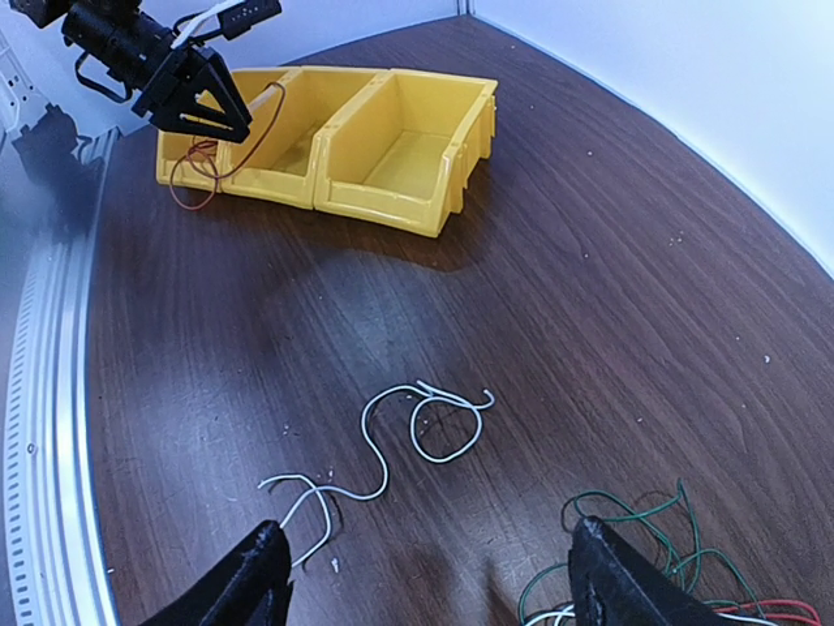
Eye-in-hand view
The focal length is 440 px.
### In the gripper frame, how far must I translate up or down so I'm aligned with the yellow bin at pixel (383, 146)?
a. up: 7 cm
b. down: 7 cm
a. up: 7 cm

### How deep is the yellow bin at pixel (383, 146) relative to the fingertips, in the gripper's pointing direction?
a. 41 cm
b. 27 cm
a. 41 cm

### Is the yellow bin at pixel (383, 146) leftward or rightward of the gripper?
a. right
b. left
b. left

